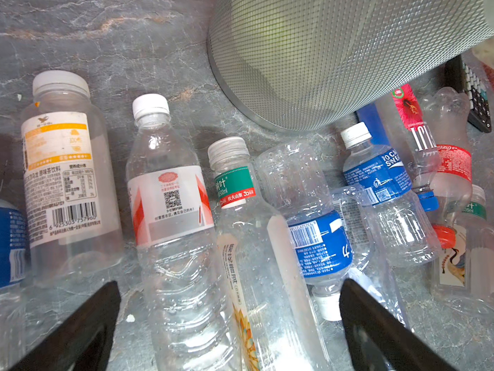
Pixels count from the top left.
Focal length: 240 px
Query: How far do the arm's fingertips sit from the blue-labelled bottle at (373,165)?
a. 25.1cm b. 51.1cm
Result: a
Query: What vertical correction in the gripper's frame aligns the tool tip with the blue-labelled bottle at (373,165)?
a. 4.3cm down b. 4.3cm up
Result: a
